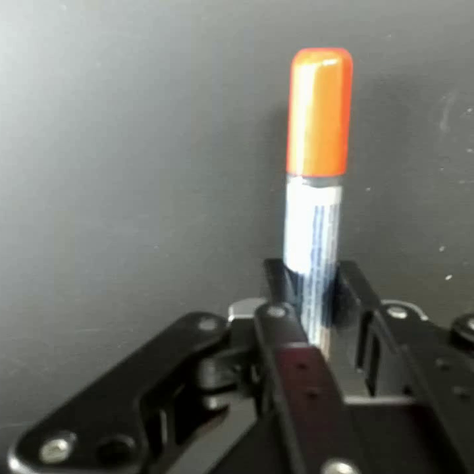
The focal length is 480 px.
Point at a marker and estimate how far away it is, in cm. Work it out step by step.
Pixel: (320, 74)
Endpoints: (286, 198), (340, 202)
Span in the image = √((340 − 286)² + (202 − 198)²) = 54 px
True span ≈ 1.7 cm
Distance = focal length × true span / span in the image = 480 × 1.7 / 54 = 15.1 cm
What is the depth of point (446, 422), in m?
0.081
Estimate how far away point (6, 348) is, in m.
0.232
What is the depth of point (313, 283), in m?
0.161
